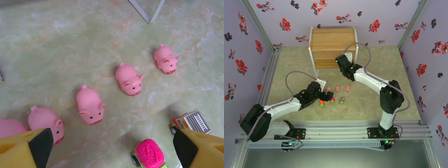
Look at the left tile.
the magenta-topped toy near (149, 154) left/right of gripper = right
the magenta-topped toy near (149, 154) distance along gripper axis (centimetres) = 2
